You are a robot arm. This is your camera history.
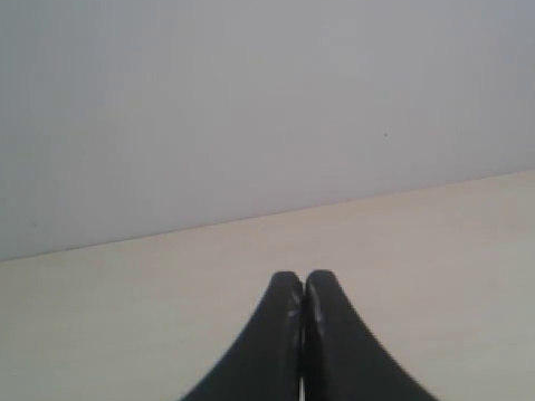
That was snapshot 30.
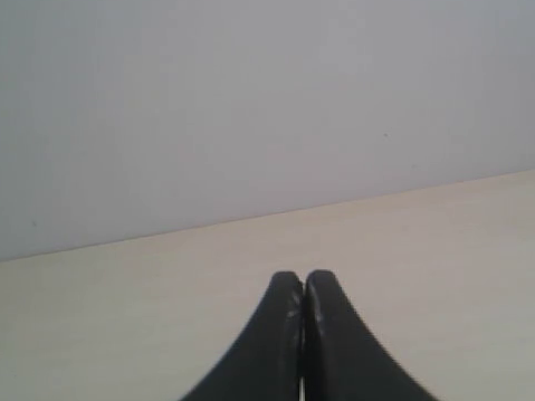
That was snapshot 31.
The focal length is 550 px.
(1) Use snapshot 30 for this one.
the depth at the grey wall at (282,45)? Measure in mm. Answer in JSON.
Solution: {"value_mm": 593}
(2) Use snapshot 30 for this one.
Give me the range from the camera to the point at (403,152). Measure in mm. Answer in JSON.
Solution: {"value_mm": 650}
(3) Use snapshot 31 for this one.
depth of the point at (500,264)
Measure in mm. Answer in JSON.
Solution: {"value_mm": 507}
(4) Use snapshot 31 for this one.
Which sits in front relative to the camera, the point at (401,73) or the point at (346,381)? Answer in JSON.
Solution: {"value": "point at (346,381)"}
